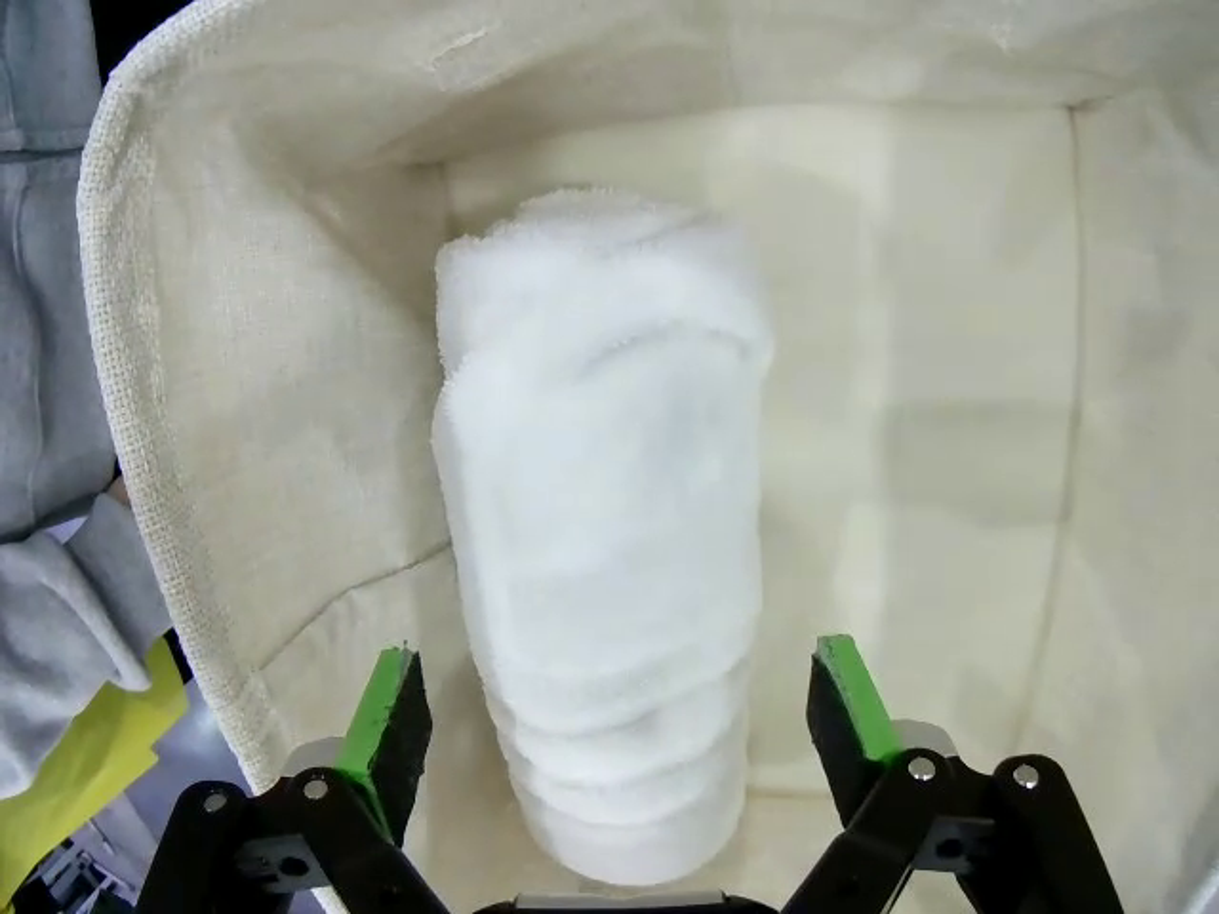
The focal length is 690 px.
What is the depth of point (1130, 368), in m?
0.15
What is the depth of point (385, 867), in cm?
7.6
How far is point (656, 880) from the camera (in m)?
0.20
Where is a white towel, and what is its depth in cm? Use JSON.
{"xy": [602, 322], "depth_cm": 13.8}
